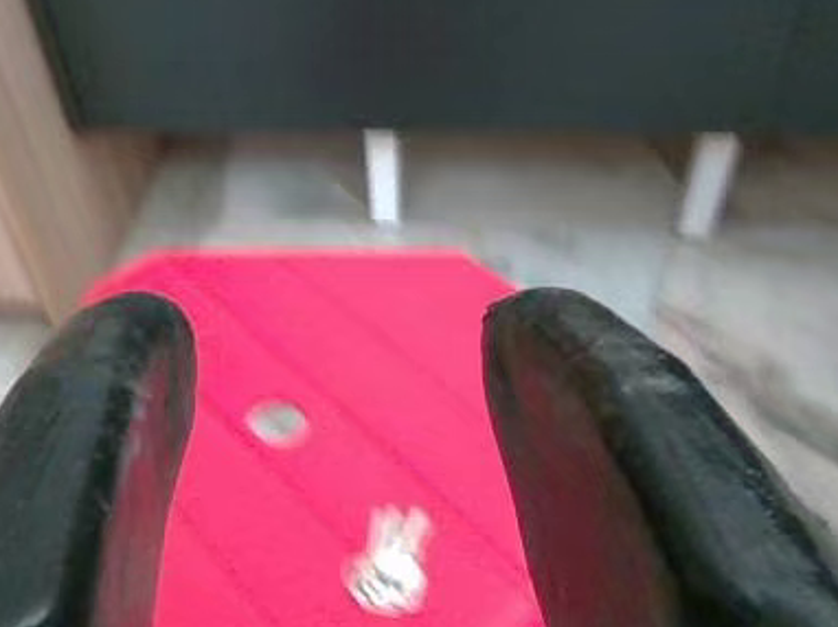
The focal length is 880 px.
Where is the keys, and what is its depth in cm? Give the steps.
Position in the image: (384, 560)
Edge pixels: (357, 559), (422, 562)
Size in pixels = √((422 - 357)² + (562 - 559)²) = 65 px
Physical size ≈ 2.9 cm
Depth = focal length × physical size / size in pixels = 880 × 2.9 / 65 = 39.3 cm
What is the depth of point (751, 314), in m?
1.05
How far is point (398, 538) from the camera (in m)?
0.40
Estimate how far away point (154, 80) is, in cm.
100.3
